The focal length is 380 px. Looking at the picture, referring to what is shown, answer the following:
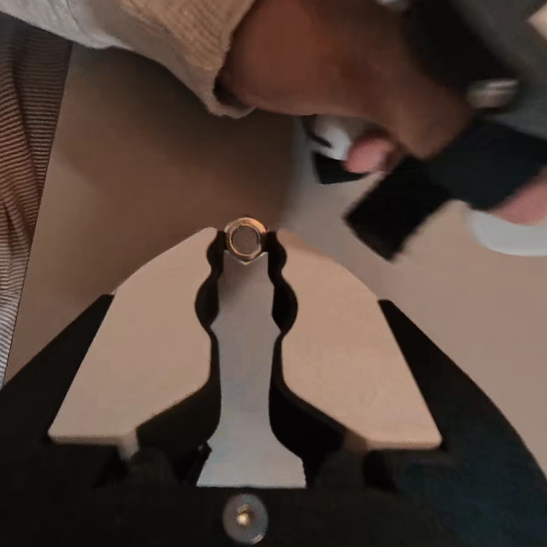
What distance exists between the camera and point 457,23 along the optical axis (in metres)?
0.074

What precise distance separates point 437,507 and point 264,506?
0.085ft

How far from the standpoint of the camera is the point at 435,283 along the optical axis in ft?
0.744

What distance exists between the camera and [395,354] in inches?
3.29

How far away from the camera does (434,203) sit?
4.90 inches

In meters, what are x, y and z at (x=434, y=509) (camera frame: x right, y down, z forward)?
(0.023, 0.034, 0.059)

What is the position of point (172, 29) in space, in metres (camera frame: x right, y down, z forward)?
(-0.033, -0.080, 0.119)

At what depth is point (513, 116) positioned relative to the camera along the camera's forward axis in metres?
0.079

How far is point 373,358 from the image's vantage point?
82 mm

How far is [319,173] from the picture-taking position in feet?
0.614

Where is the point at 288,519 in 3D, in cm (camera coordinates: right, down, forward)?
(0.2, 3.2, 5.3)

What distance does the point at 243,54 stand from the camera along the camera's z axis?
0.407ft

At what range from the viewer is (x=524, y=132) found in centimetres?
8.9

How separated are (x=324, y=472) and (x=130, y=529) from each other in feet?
0.095
